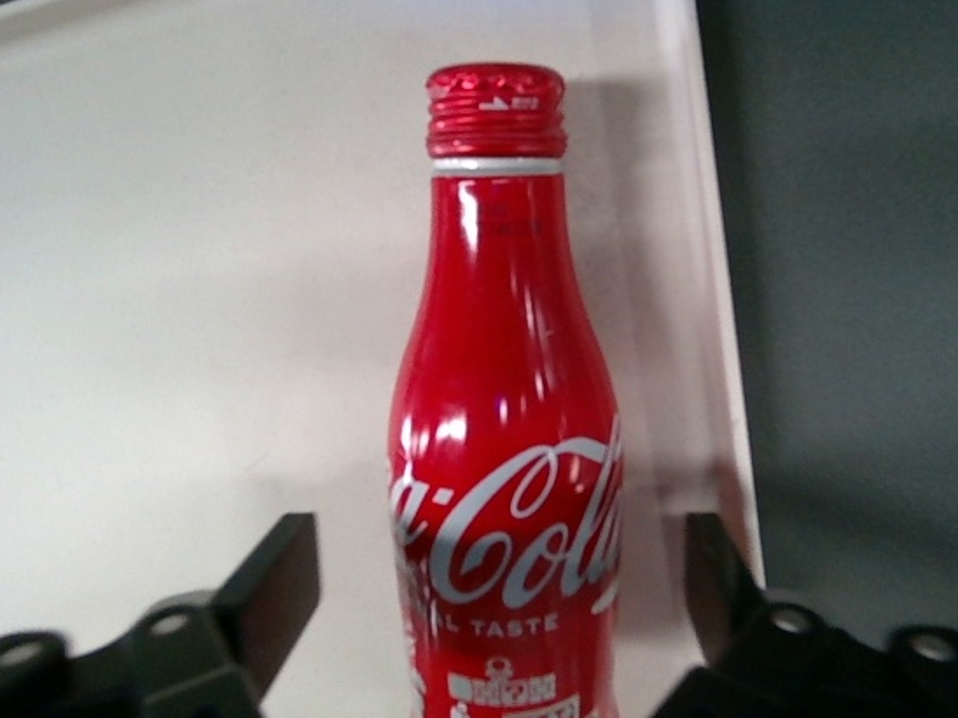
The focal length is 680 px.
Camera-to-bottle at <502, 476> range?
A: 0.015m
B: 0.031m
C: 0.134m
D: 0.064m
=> C
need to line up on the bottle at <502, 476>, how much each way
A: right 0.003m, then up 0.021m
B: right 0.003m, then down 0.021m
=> A
